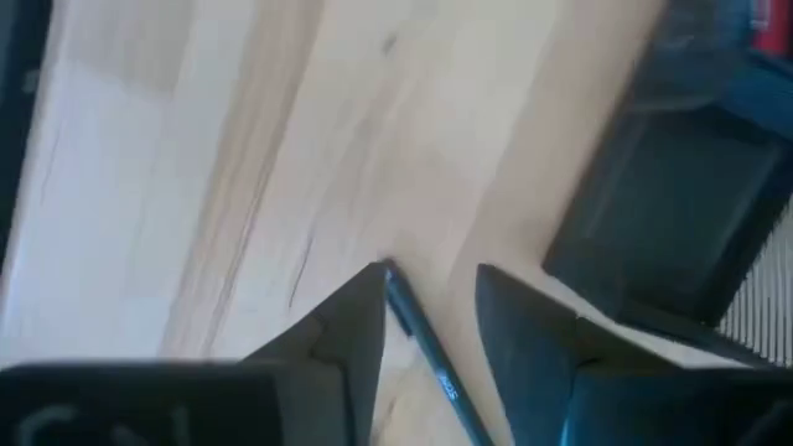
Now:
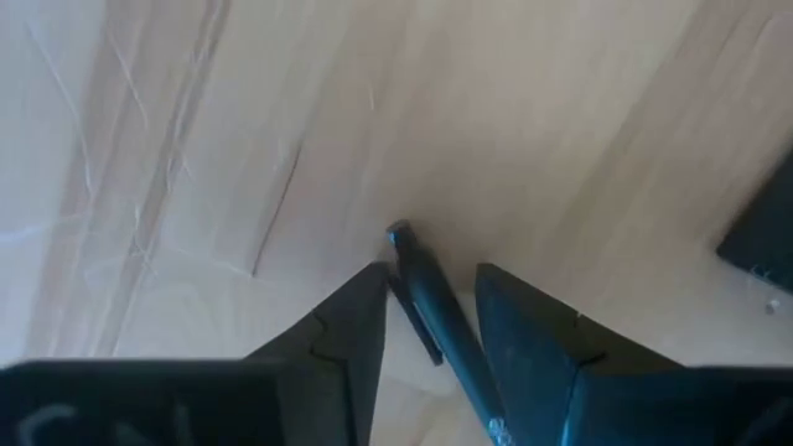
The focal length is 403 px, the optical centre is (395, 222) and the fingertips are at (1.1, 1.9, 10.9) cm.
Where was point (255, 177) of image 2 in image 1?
[288, 254]
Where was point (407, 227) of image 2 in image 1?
[388, 259]
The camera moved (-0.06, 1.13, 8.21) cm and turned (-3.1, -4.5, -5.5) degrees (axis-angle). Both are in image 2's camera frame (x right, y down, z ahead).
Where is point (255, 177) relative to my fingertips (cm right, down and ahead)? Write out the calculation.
In image 1: (288, 254)
Lens distortion: small
Without the rotation = (288, 254) rotated by (3.1, 4.5, 5.5) degrees = (320, 223)
Disparity in x = 320 - 255 = 65 px
Pixels from centre = 320 - 395 = -75 px
Depth = (focal length × move right - pixels from centre × move ahead) / disparity = (403 × (-0.06) - (-75) × 8.21) / 65 = (-24.18 - (-615.75)) / 65 = 591.57 / 65 = 9.1 cm
Right of the camera = (x - centre x) × depth / focal length = (255 - 395) × 9.1 / 403 = -3.2 cm
Down from the camera = (y - centre y) × depth / focal length = (177 - 222) × 9.1 / 403 = -1.0 cm
From the fingertips = (right, down, depth) - fingertips = (-3.2, -1.0, 9.1) - (1.1, 1.9, 10.9) = (-4.3, -2.9, -1.8) cm
Between the fingers? no
